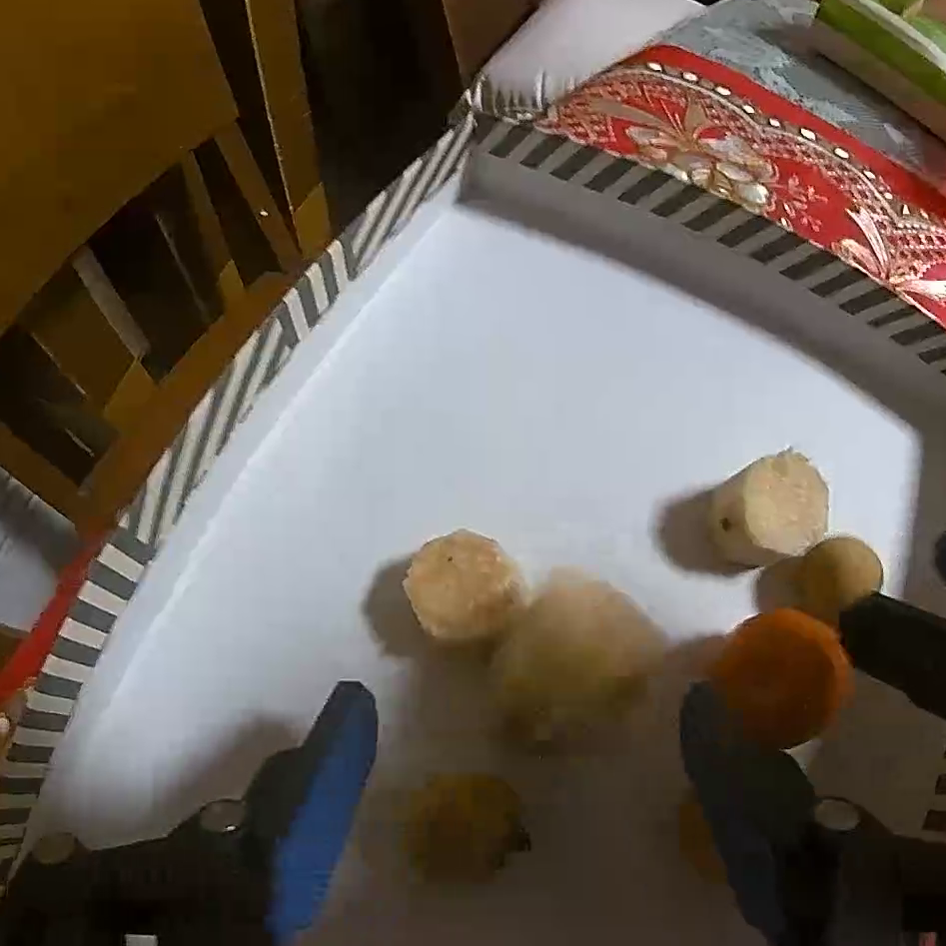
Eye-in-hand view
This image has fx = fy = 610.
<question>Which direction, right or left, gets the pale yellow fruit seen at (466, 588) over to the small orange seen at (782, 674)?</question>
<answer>Right</answer>
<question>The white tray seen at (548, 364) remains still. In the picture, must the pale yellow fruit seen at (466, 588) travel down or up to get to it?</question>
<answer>Up</answer>
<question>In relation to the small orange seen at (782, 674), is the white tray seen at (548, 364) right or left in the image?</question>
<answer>Left</answer>
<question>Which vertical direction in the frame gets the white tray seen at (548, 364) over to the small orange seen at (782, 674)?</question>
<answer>Down</answer>
